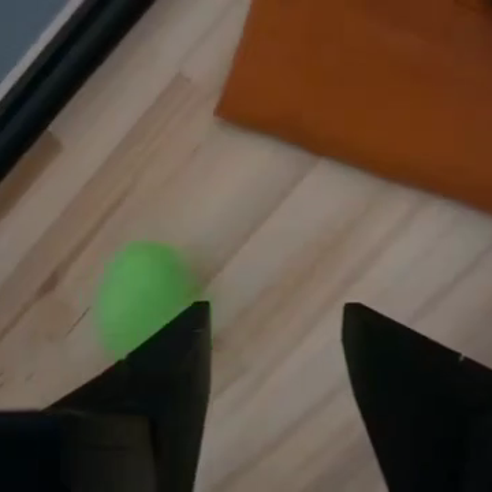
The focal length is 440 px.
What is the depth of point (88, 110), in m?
0.256
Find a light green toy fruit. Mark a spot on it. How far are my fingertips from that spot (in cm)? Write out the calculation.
Where the fingertips would meet: pixel (278, 327), depth: about 11.0 cm
Light green toy fruit: pixel (148, 287), depth: about 24.7 cm
Ahead = object depth - fingertip depth = 24.7 - 11.0 = 13.7 cm
Right of the fingertips: about -6.0 cm
Down from the fingertips: about 0.2 cm
Total distance = sqrt(ahead^2 + right^2 + down^2) = sqrt(13.7^2 + (-6.0)^2 + 0.2^2) = 15.0 cm
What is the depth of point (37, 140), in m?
0.262
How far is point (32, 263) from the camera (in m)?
0.263
